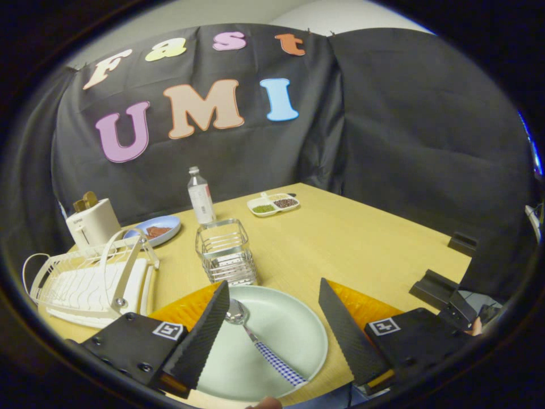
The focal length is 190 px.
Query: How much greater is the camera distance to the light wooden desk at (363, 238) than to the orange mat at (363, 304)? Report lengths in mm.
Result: My estimate is 278 millimetres.
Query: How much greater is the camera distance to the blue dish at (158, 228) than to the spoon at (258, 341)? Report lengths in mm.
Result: My estimate is 373 millimetres.
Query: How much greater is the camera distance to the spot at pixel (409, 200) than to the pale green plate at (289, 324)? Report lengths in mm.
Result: My estimate is 568 millimetres.
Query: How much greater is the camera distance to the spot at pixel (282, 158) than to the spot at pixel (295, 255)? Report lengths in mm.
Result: My estimate is 576 millimetres.
